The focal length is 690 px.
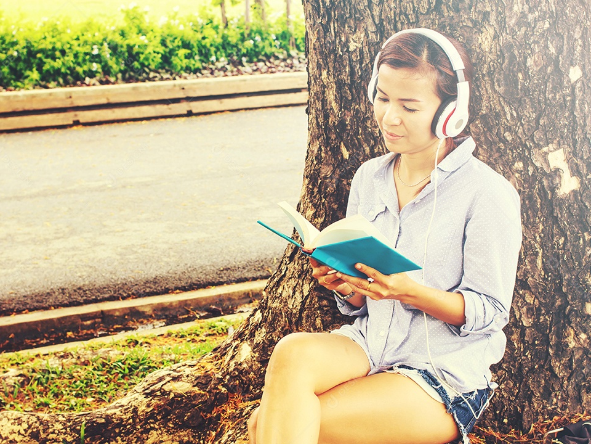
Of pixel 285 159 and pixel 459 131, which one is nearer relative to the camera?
pixel 459 131

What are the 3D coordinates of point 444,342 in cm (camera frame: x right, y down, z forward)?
(51, 41, 234)

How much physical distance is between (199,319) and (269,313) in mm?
1790

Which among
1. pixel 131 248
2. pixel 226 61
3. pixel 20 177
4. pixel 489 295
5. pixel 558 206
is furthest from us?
pixel 226 61

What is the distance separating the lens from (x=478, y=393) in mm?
2362

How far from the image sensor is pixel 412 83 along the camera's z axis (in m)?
2.25

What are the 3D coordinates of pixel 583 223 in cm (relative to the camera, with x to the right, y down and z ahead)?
(113, 1, 271)

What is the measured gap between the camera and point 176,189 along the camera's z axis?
7.59m

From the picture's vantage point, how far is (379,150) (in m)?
2.99

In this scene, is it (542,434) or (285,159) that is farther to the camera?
(285,159)

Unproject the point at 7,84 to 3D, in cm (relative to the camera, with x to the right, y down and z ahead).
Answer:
(-433, -206, 1031)

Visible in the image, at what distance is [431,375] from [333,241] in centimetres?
59

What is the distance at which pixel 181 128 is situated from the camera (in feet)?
32.8

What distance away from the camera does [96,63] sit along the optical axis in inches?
419

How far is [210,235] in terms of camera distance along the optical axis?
6.28 metres

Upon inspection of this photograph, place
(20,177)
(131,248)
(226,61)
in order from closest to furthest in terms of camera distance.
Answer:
(131,248) → (20,177) → (226,61)

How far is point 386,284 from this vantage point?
7.08ft

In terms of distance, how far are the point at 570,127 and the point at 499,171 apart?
314mm

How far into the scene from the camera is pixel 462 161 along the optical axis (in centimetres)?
234

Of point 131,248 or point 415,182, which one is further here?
point 131,248

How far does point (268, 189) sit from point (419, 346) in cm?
524

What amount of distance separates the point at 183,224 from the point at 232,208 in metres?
0.63

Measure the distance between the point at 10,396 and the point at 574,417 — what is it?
3.02 m
